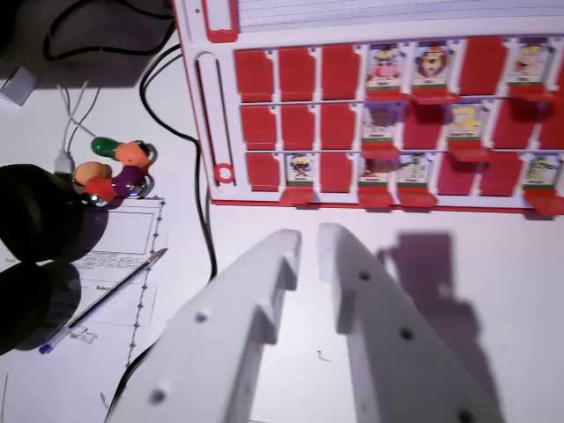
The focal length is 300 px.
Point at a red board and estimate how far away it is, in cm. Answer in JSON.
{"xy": [296, 63], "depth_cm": 22.1}
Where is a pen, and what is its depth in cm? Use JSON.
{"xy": [48, 347], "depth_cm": 27.8}
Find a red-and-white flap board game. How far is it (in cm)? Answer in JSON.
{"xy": [424, 114], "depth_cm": 22.6}
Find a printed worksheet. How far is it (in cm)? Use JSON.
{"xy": [65, 385], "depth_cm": 26.8}
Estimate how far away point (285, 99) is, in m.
0.234
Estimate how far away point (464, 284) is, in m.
0.245
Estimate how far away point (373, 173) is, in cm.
25.4
